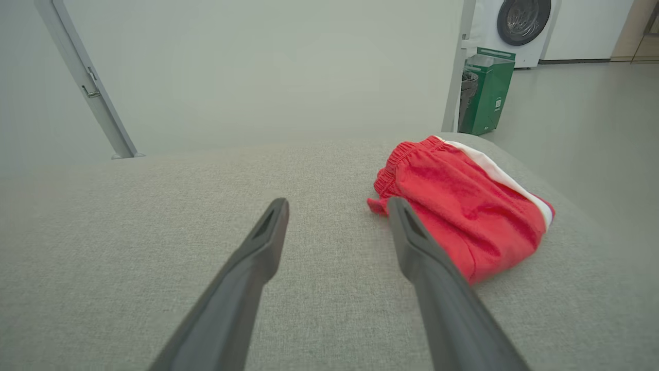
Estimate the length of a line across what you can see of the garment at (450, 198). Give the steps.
Physical size ≈ 13.5 cm
Opposite edges: (391, 155), (527, 255)
Apparent size = √((527 − 391)² + (255 − 155)²) = 169 px
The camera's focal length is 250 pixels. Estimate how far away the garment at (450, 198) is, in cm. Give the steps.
Depth = focal length × physical size / apparent size = 250 × 13.5 / 169 = 20.0 cm
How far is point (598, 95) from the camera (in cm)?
176.8
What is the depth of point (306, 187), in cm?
30.8
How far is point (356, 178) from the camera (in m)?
0.318
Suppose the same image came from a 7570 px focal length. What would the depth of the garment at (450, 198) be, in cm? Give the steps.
Depth = focal length × physical size / apparent size = 7570 × 13.5 / 169 = 604.7 cm
